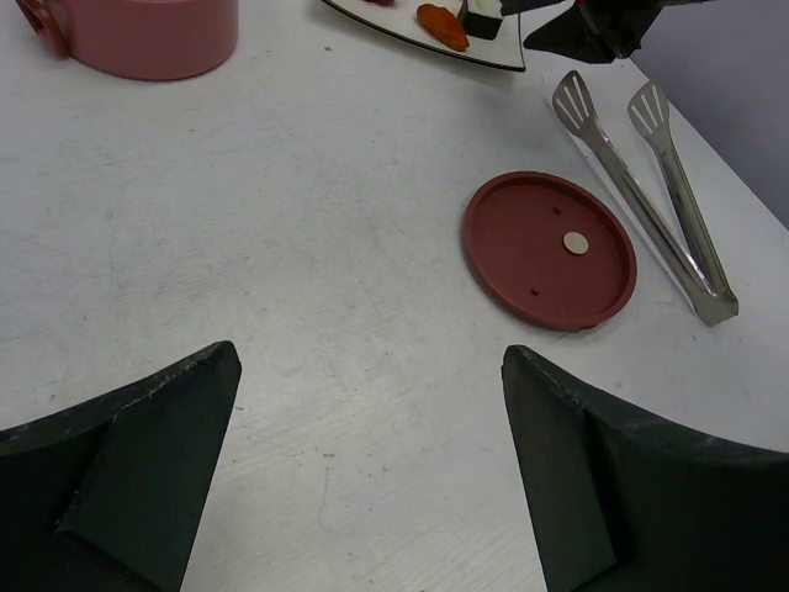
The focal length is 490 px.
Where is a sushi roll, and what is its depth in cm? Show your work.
Pixel: (483, 24)
Edges: (460, 19), (502, 19)
Apparent span = 502 − 460 = 42 px
Actual span ≈ 4.2 cm
Depth = focal length × actual span / apparent span = 490 × 4.2 / 42 = 49.0 cm
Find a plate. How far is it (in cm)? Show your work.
Pixel: (549, 252)
Edges: (475, 193), (622, 308)
Apparent span = √((622 − 475)² + (308 − 193)²) = 187 px
Actual span ≈ 14.3 cm
Depth = focal length × actual span / apparent span = 490 × 14.3 / 187 = 37.5 cm
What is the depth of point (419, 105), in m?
0.44
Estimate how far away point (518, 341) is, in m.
0.35
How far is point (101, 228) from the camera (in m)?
0.30
